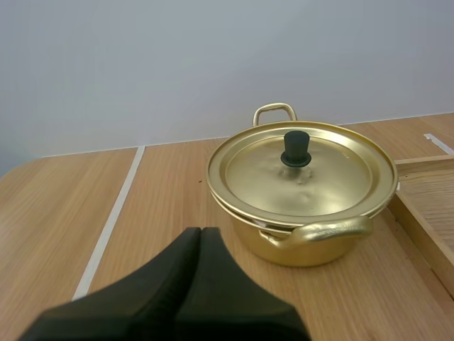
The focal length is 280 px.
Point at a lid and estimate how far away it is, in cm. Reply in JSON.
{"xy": [292, 173], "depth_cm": 24.6}
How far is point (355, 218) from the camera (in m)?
0.172
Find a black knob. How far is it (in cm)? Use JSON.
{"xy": [295, 156], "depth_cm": 25.0}
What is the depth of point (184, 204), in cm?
34.1
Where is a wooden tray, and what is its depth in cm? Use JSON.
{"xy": [421, 206], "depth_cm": 28.7}
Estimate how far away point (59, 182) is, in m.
0.410
